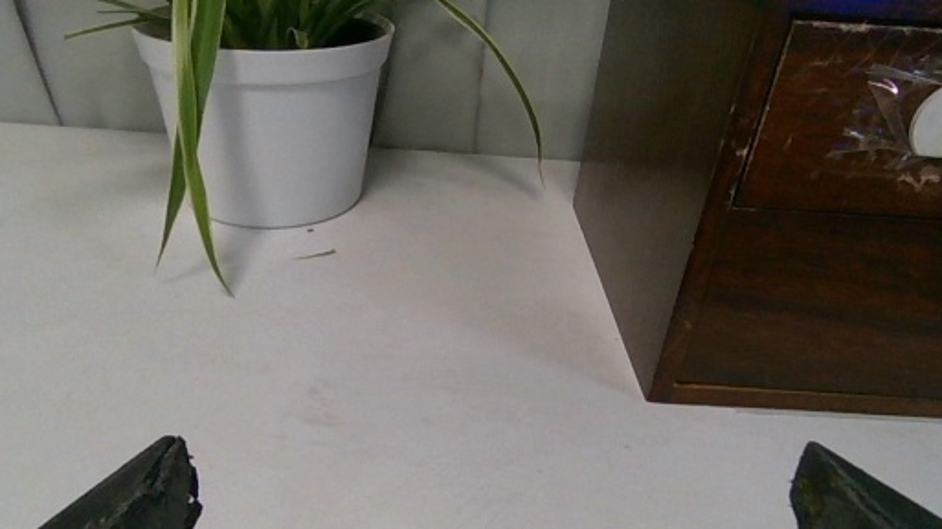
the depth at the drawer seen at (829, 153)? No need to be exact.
Around 0.32 meters.
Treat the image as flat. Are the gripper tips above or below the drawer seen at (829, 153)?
Below.
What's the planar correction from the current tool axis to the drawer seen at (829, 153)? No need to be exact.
Right 0.17 meters, down 0.02 meters.
